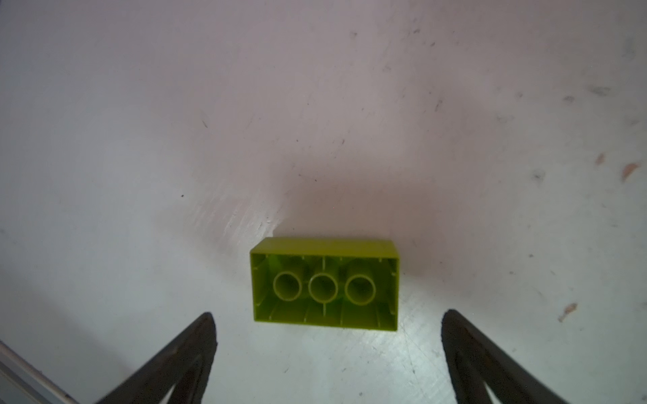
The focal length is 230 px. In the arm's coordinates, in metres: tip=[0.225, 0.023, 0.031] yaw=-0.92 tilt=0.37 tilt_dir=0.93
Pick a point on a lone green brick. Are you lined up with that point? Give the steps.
Lone green brick: pixel (324, 284)
Where the gripper would land: (324, 320)
Error right in the picture ≈ 0.000 m
Error up in the picture ≈ 0.013 m
Picture right, in the arm's axes = (cos(yaw), sin(yaw)) = (cos(-0.92), sin(-0.92)) = (0.606, -0.796)
Picture up, in the arm's axes = (-sin(yaw), cos(yaw)) = (0.796, 0.606)
Move = error right × picture right + error up × picture up = 0.000 × (0.606, -0.796) + 0.013 × (0.796, 0.606) = (0.010, 0.008) m
New position = tip + move = (0.225, 0.023) + (0.010, 0.008) = (0.235, 0.031) m
Distance to move = √(0.010² + 0.008²) = 0.013 m
Lined up (within 0.02 m)? 0.013 < 0.02, so yes
